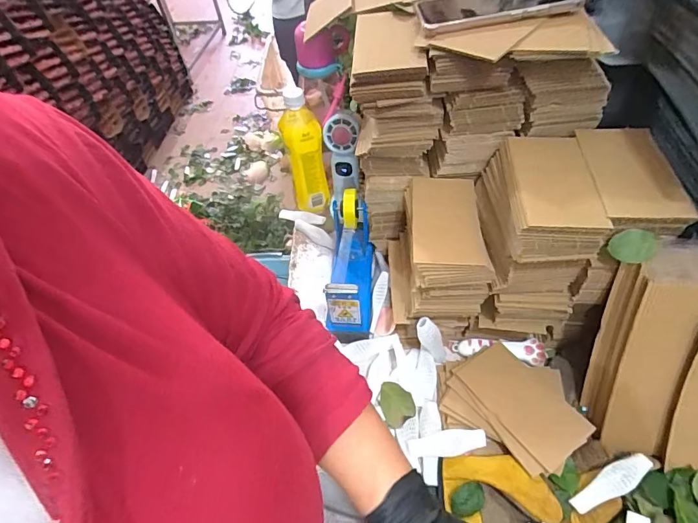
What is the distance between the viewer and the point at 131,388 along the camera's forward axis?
0.168 meters

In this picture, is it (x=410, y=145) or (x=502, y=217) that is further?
(x=410, y=145)

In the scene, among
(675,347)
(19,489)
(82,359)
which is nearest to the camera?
(19,489)

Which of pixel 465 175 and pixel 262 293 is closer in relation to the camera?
pixel 262 293

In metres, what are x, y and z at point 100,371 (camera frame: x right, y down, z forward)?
(-0.097, 0.043, 0.162)

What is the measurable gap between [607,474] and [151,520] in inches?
17.71

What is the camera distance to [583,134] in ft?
1.570

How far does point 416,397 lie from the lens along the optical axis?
515mm

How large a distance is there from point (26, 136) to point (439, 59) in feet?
1.260

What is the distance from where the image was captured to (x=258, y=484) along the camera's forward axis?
0.656 ft

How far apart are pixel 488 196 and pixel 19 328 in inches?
18.21

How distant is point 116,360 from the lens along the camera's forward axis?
0.168m

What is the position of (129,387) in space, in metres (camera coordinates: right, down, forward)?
(-0.089, 0.051, 0.168)

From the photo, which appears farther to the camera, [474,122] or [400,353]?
[400,353]

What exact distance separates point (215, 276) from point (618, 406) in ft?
1.484

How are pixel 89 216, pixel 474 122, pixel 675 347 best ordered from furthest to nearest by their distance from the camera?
pixel 474 122 → pixel 675 347 → pixel 89 216

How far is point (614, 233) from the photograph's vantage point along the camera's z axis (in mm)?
411

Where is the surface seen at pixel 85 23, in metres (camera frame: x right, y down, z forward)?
(-1.064, -0.960, 1.666)

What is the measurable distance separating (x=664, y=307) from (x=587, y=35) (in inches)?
11.46

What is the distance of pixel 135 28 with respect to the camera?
7.514 ft

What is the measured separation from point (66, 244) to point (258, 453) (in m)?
0.132

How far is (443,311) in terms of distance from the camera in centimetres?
50.2

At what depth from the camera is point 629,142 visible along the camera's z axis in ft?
1.502
